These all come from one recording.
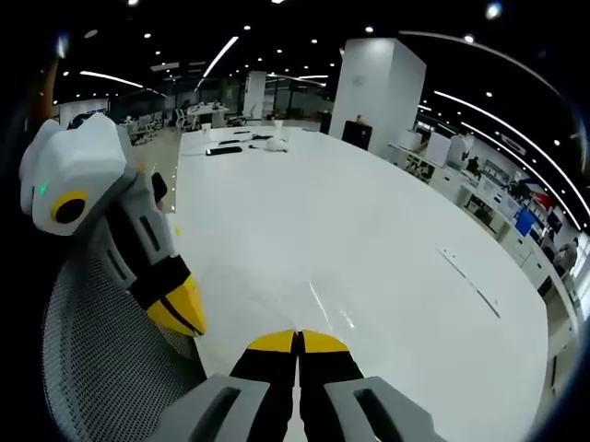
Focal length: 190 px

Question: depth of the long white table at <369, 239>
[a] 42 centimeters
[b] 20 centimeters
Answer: a

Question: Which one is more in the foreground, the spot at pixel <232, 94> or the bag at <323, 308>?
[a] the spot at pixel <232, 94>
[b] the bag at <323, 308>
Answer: b

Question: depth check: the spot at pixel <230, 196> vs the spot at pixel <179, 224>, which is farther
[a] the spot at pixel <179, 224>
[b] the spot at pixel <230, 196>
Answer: b

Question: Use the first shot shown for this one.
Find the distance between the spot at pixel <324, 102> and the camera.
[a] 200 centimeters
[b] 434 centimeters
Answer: b

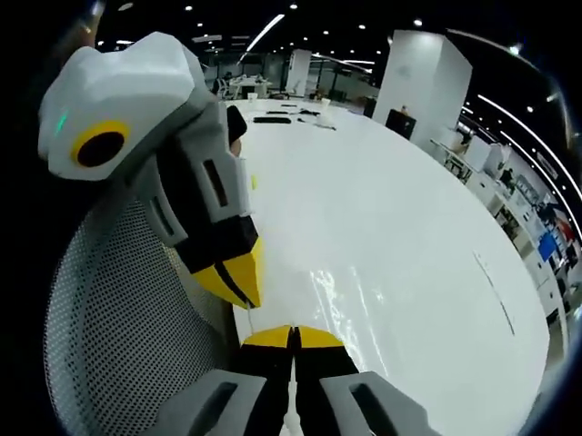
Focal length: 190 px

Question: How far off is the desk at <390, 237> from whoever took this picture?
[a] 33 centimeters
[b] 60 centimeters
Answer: a

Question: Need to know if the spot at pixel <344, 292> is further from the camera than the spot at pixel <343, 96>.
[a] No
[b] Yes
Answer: a

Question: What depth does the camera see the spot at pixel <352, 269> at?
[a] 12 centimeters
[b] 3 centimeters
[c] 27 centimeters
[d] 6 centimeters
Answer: c

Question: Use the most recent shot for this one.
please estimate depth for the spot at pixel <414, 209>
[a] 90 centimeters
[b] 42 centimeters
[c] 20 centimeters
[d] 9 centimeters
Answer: b

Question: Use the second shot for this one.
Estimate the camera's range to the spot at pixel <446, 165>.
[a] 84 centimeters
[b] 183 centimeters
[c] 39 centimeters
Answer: b

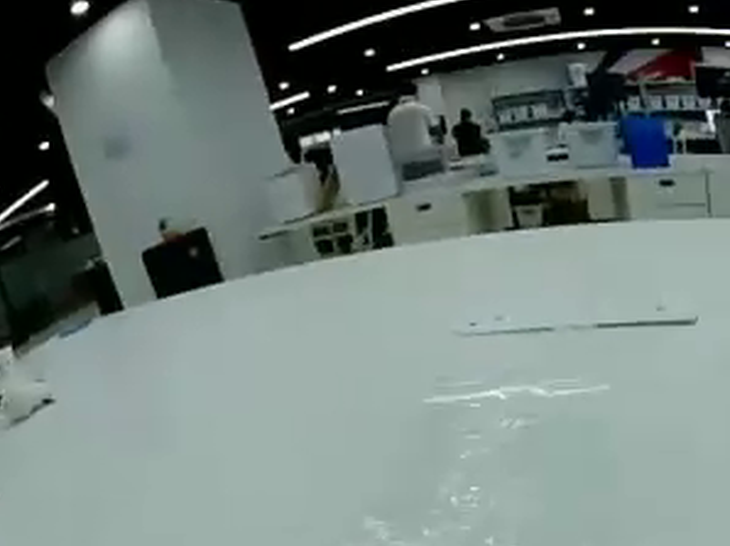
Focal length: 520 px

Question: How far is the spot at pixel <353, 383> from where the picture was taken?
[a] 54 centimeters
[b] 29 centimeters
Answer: a

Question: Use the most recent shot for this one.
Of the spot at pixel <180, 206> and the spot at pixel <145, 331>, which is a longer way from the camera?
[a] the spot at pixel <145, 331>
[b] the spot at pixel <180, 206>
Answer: b

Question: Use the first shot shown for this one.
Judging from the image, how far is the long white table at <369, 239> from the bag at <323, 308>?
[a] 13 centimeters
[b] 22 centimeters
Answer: b

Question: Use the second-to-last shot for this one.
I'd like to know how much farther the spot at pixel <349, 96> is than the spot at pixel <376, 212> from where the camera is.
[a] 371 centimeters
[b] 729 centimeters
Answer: a

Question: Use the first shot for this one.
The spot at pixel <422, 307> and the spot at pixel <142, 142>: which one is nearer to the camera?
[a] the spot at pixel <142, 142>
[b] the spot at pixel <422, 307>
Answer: b

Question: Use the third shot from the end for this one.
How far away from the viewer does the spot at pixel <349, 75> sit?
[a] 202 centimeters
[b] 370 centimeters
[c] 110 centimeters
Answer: a

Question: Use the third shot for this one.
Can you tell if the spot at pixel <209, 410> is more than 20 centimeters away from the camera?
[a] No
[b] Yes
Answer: b

